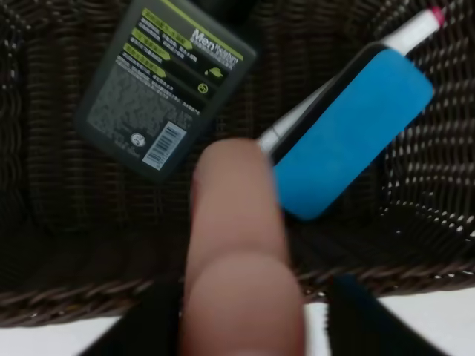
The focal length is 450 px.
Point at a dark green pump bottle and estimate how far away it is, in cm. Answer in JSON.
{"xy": [164, 82], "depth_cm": 21.1}
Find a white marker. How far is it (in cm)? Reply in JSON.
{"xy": [415, 22], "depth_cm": 25.6}
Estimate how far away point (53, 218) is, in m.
0.272
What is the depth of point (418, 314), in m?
0.315
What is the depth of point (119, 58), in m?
0.207
